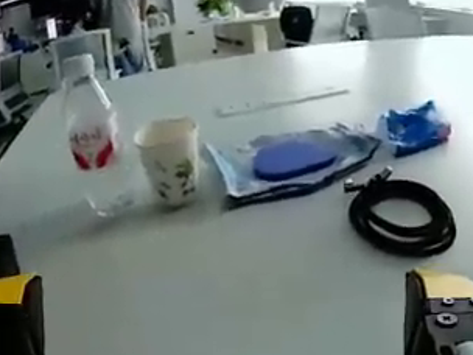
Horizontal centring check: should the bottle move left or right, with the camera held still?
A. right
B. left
A. right
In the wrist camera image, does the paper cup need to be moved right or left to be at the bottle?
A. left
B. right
A. left
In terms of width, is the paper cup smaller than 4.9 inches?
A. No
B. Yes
B. Yes
